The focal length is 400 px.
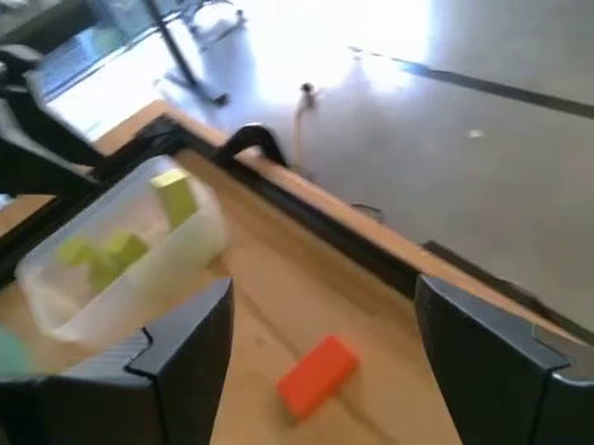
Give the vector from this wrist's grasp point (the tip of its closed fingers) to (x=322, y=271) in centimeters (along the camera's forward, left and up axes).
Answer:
(26.1, -1.5, -2.6)

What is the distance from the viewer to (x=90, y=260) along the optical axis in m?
0.41

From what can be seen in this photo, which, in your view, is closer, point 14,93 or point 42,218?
point 14,93

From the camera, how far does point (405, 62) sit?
6.872ft

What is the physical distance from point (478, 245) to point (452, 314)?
4.441 feet

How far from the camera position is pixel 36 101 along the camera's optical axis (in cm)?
28.5

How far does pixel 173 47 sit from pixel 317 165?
4.312ft

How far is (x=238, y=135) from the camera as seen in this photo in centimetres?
47.8

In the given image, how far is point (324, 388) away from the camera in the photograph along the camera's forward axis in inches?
11.45

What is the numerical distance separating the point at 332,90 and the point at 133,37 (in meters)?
1.83

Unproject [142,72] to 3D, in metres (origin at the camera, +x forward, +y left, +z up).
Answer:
(2.906, 1.126, 1.099)

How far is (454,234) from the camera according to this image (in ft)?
4.50

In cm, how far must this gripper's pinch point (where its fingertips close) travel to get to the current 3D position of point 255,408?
23.8

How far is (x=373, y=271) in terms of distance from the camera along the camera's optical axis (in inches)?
13.85

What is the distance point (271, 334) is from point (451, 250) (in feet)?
3.68

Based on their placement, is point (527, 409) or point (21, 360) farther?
point (21, 360)

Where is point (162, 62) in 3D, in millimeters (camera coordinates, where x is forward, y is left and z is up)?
(2912, 982, 1173)

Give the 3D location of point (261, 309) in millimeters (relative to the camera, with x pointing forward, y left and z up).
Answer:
(363, 32, -79)

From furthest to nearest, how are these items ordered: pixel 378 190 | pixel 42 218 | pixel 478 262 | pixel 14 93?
pixel 378 190
pixel 478 262
pixel 42 218
pixel 14 93

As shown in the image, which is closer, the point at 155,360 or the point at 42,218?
the point at 155,360

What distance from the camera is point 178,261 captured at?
15.17 inches

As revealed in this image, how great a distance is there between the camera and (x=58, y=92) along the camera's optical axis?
118.77 inches

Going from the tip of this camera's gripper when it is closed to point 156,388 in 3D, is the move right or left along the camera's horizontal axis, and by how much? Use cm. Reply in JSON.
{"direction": "left", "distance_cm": 2.9}

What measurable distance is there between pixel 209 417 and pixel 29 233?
56.3cm

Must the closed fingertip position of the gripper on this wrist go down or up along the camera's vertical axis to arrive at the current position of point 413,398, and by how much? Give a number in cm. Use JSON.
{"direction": "down", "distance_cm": 10.4}

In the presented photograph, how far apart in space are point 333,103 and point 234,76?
0.84 m

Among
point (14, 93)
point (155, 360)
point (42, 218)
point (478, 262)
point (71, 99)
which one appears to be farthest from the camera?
point (71, 99)
